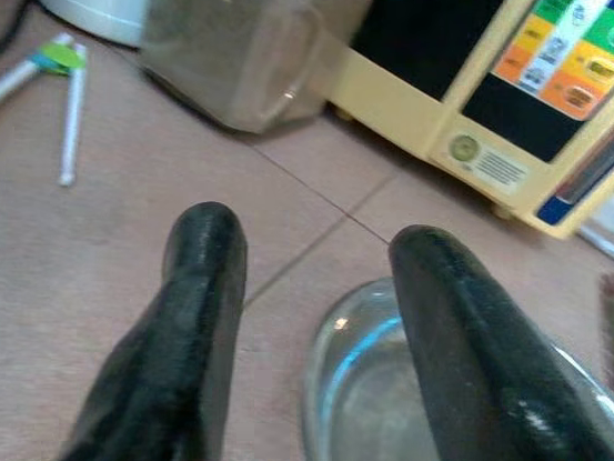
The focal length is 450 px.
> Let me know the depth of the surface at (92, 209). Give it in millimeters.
205 millimeters
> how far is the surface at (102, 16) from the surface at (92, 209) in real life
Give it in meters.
0.172 meters
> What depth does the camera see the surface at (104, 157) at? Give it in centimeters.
23.3 centimeters
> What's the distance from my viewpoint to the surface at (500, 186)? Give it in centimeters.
32.5 centimeters
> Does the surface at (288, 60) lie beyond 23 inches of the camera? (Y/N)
N
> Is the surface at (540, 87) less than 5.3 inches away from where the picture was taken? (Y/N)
N
